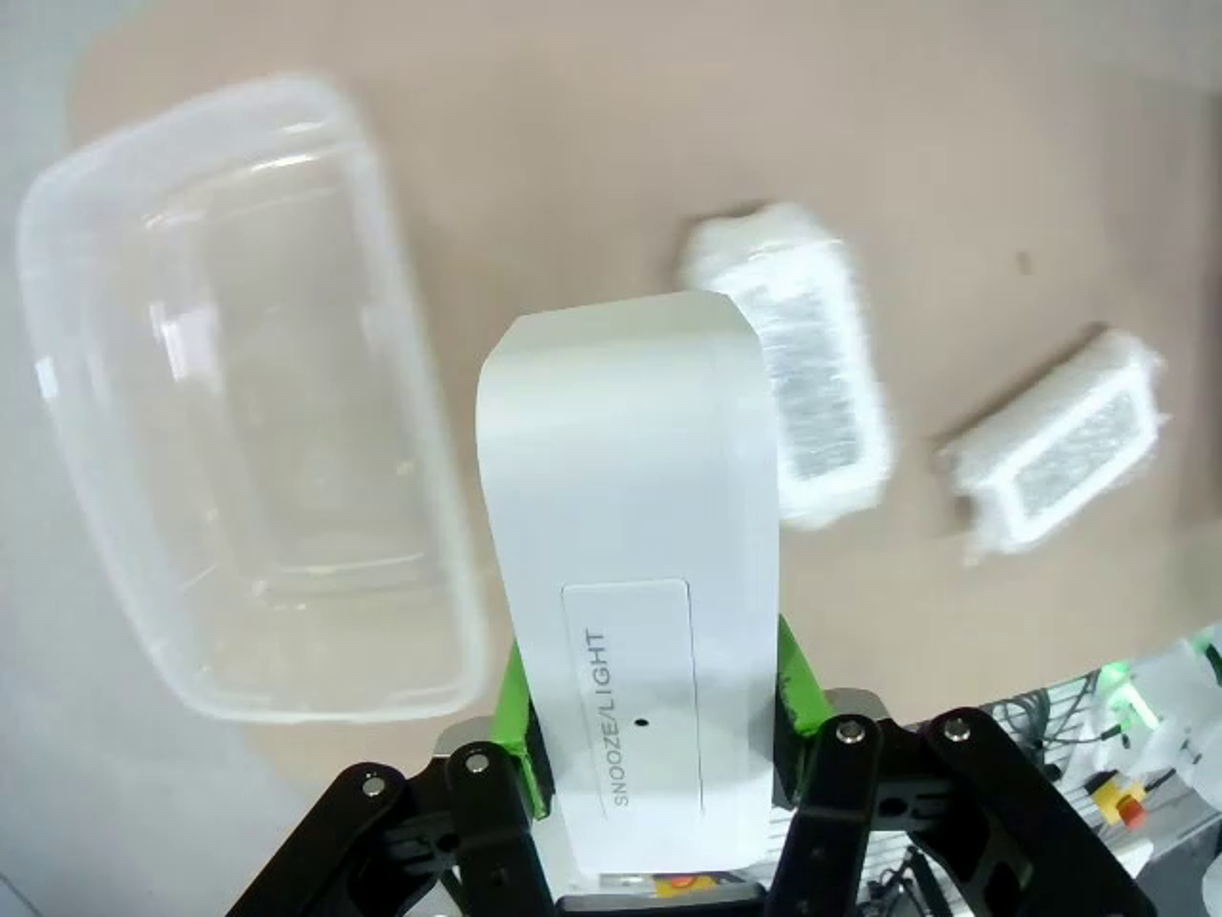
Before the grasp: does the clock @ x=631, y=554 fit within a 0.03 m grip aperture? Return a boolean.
False
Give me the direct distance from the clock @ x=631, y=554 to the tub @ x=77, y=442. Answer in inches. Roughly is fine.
13 in
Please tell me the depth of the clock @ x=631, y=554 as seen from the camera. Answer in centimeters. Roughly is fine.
11 cm
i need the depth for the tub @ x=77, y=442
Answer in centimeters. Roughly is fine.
29 cm
